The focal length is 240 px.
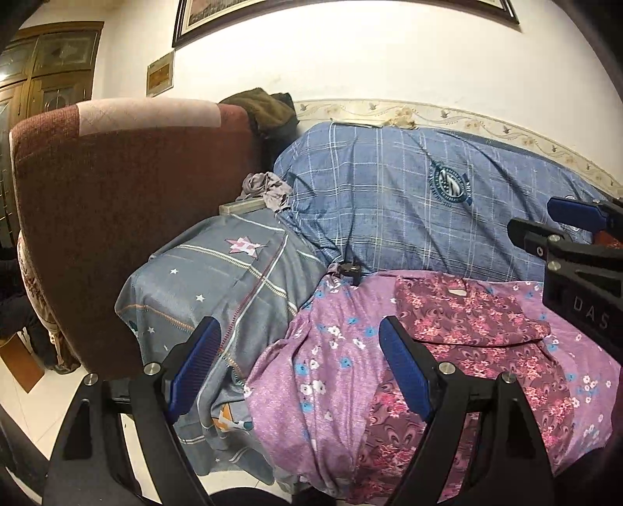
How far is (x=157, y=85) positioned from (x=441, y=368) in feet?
5.994

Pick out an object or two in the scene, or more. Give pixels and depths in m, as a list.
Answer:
- grey star-printed pillow [218,280]: 0.427 m
- blue checked quilt [409,195]: 0.618 m
- lilac floral sheet [312,370]: 0.338 m
- dark red upholstered armchair [129,202]: 0.398 m

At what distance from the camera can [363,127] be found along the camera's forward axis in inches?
26.92

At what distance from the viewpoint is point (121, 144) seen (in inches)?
13.31

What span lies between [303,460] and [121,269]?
486mm

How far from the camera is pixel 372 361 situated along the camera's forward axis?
1.205 feet

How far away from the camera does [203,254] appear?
0.489 meters

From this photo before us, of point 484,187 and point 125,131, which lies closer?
point 125,131

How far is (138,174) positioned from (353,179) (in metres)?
0.570

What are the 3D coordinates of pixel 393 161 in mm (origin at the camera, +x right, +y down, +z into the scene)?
(275, -275, 629)

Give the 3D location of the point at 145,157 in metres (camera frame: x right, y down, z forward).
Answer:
(-0.332, -0.209, 0.407)

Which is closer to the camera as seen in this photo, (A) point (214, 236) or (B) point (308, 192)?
(A) point (214, 236)

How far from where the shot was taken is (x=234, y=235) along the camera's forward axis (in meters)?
0.593

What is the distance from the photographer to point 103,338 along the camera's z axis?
1.186 feet

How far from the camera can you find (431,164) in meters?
0.588

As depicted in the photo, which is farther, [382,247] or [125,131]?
[382,247]

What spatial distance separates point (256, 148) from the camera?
80.3 centimetres

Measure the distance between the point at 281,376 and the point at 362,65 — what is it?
42.56 inches
